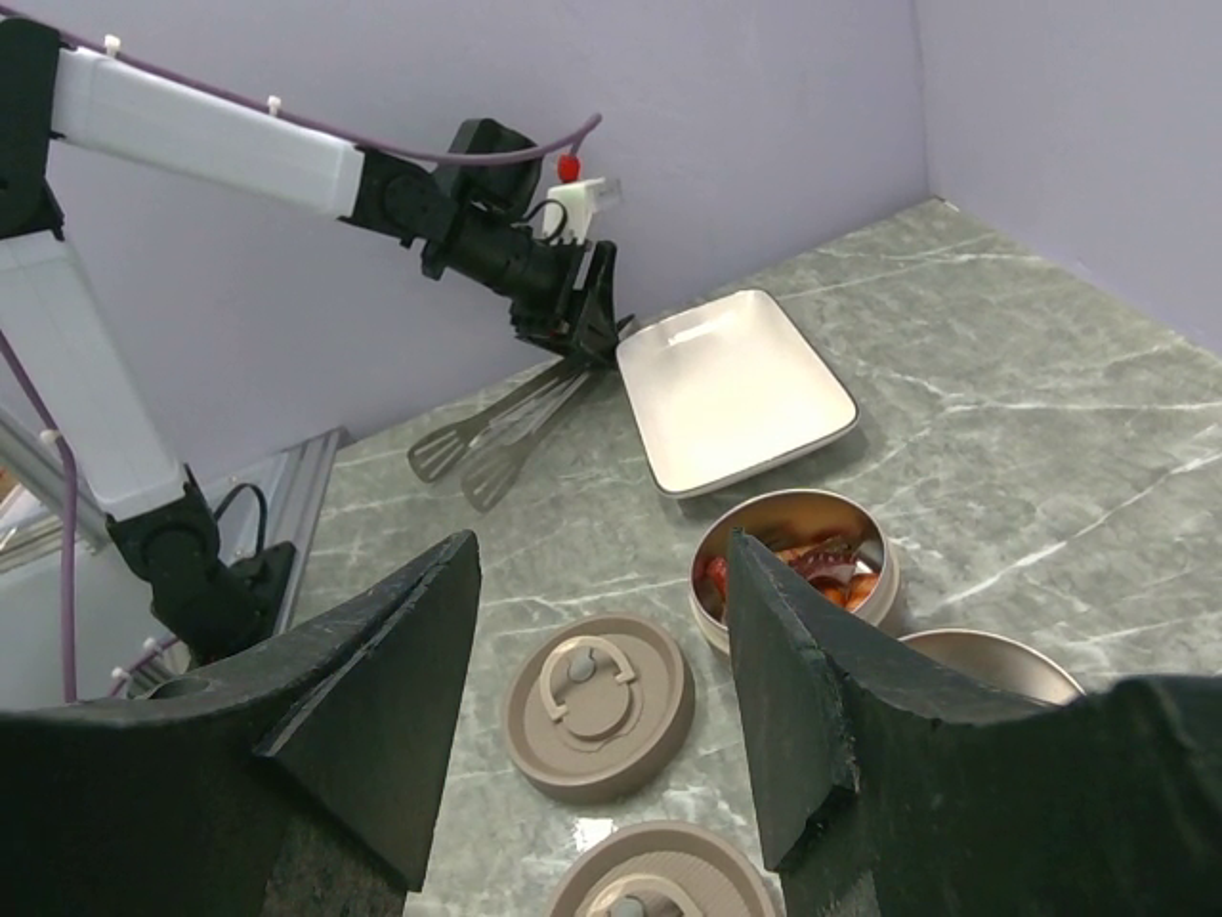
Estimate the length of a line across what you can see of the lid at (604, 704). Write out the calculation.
Real size ≈ 11.1 cm
Edges: (529, 779), (671, 638)
Size in pixels = sqrt((671 - 529)^2 + (779 - 638)^2) = 200 px
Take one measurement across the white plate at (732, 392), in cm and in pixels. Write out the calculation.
Real size ≈ 15.1 cm
Edges: (638, 423), (817, 357)
Size in pixels = sqrt((817 - 638)^2 + (423 - 357)^2) = 191 px
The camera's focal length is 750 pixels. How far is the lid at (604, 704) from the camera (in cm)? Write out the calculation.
Distance = focal length * real size / size in pixels = 750 * 11.1 / 200 = 41.6 cm
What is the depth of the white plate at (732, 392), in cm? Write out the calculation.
Distance = focal length * real size / size in pixels = 750 * 15.1 / 191 = 59.3 cm
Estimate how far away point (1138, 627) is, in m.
0.370
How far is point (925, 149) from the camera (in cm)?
79.2
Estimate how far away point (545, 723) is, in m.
0.439
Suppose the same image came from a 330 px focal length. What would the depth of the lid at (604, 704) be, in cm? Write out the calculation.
Distance = focal length * real size / size in pixels = 330 * 11.1 / 200 = 18.3 cm
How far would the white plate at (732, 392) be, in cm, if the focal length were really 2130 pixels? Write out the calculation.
Distance = focal length * real size / size in pixels = 2130 * 15.1 / 191 = 168.4 cm
